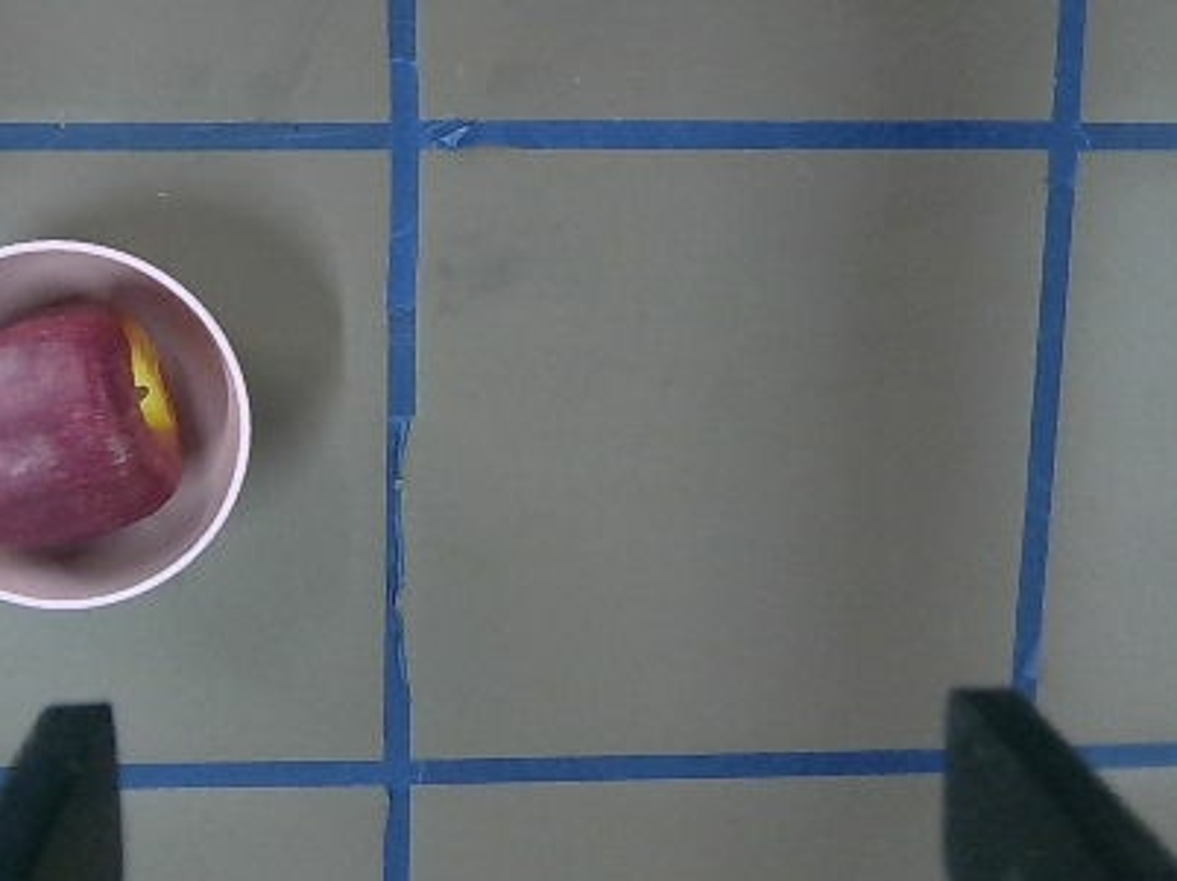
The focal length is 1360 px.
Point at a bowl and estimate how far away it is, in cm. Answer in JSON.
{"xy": [1, 285], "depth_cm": 46.1}
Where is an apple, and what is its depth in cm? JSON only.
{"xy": [54, 437], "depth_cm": 42.6}
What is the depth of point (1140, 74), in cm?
48.1
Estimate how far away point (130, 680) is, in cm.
49.8
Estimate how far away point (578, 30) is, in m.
0.471
